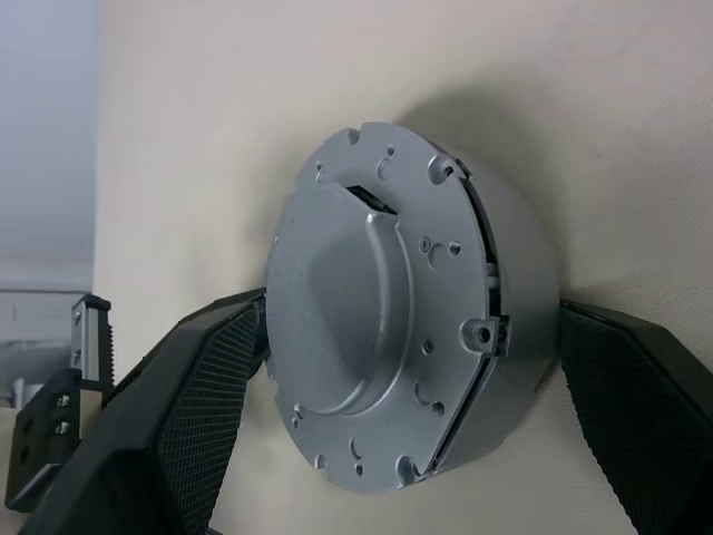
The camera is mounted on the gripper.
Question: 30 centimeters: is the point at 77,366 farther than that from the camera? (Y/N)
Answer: N

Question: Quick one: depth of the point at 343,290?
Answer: Roughly 9.7 centimeters from the viewpoint.

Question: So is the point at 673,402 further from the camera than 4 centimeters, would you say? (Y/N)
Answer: Y

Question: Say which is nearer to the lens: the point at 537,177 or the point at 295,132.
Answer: The point at 537,177 is closer.

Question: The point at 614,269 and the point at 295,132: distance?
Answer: roughly 14.0 centimeters

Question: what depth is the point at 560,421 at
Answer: Roughly 9.9 centimeters from the viewpoint.

